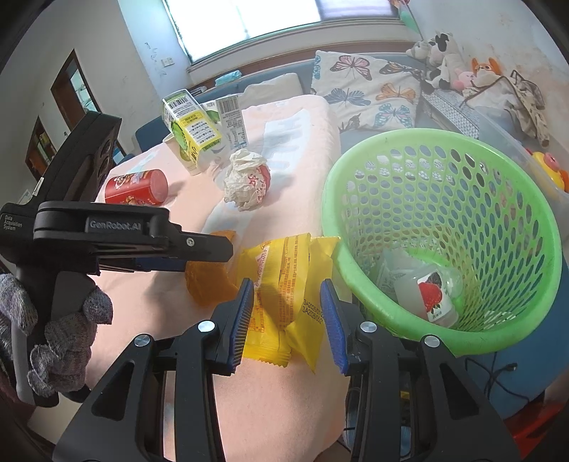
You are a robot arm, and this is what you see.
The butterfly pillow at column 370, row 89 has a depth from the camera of 87.6 cm.
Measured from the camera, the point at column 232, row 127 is 27.8 cm away.
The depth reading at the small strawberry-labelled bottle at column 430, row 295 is 23.4 cm.
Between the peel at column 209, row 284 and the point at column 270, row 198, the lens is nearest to the peel at column 209, row 284.
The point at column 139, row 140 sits 146.9 cm from the camera.
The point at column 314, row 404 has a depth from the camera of 10.7 cm.
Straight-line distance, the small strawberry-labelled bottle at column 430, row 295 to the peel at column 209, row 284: 26.3 cm.
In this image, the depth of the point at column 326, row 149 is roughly 29.2 cm.
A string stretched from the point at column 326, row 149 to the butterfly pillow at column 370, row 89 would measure 90.6 cm.
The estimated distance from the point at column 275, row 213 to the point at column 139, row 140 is 193.0 cm.
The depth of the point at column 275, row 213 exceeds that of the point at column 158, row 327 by 6.0 cm.
